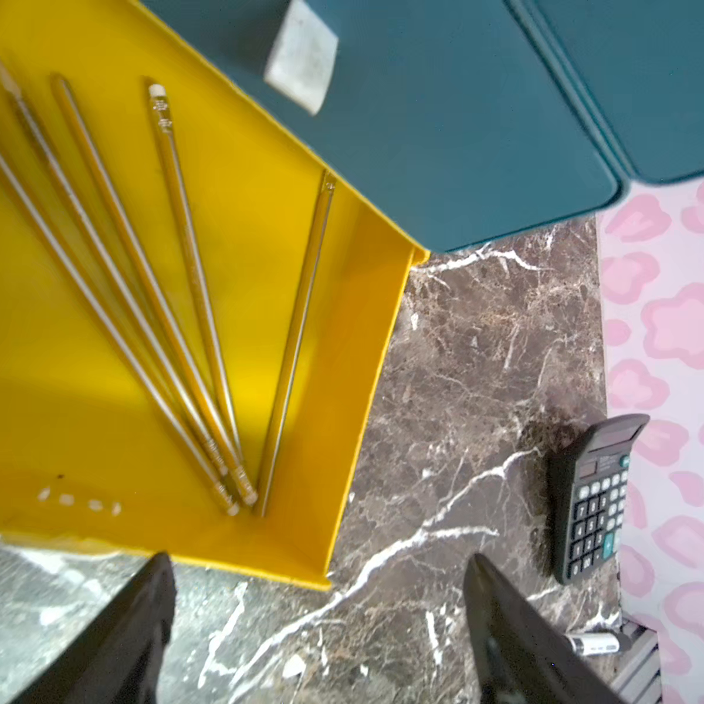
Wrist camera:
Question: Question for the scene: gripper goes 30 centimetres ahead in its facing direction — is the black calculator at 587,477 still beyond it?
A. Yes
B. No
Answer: B. No

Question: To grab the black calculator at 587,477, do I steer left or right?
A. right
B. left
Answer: A. right

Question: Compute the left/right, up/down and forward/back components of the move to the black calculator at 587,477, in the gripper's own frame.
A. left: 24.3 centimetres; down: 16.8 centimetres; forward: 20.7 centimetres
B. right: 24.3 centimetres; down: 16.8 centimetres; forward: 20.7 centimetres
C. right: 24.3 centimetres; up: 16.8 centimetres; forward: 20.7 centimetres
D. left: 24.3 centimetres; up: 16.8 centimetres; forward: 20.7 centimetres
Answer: B. right: 24.3 centimetres; down: 16.8 centimetres; forward: 20.7 centimetres

